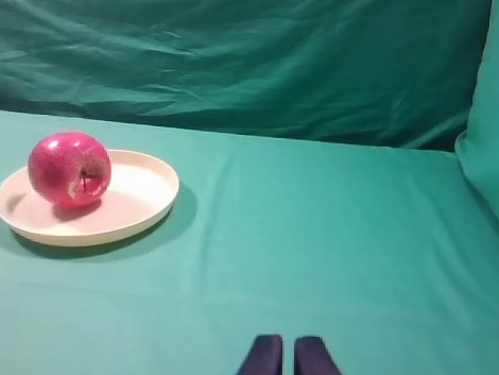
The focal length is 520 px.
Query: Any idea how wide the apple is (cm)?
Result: 8.1 cm, roughly.
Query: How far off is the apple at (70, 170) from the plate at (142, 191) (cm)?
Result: It comes to 9.8 cm.
